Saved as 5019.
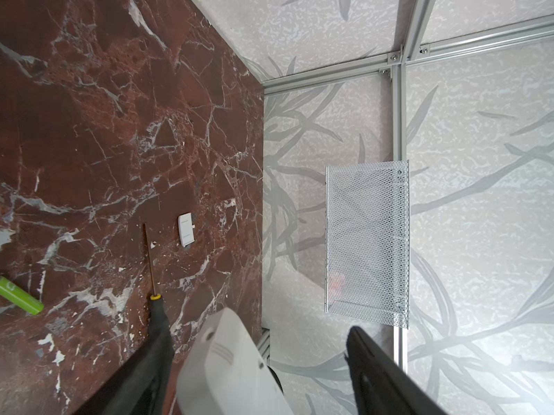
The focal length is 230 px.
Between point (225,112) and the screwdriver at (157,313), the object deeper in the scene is point (225,112).
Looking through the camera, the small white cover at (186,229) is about 15 in away.
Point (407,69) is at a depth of 25 in.
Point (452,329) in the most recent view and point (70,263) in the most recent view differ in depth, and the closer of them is point (70,263) in the most recent view.
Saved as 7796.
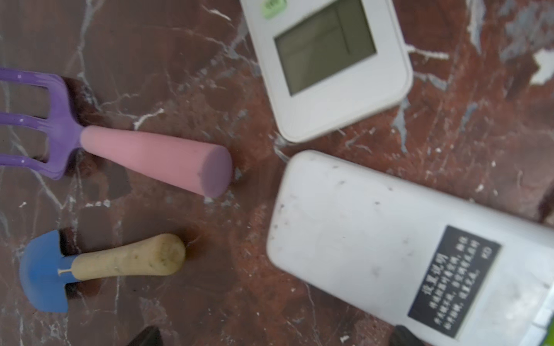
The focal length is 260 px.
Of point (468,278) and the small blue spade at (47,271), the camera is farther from the small blue spade at (47,271).
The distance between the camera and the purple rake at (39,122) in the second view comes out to 8 in.
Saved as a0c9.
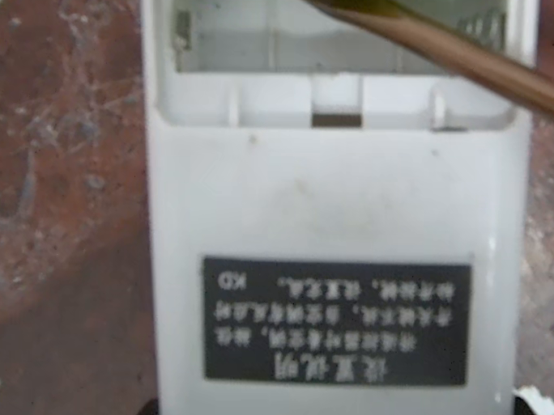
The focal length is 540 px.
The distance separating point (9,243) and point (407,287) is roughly 3 in.
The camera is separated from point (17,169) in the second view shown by 9 in.
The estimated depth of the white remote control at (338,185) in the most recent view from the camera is 3 in.
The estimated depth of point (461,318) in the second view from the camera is 4 in.
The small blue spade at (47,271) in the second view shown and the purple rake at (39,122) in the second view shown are 4 in apart.
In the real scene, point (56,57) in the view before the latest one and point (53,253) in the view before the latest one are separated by 5 in, point to point.
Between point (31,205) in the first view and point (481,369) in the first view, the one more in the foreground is point (31,205) in the first view.
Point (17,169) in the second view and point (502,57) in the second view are 13 in apart.
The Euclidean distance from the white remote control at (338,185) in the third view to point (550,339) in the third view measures 2 in.
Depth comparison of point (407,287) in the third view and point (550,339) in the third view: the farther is point (550,339) in the third view.
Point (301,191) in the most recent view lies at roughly 3 in from the camera.
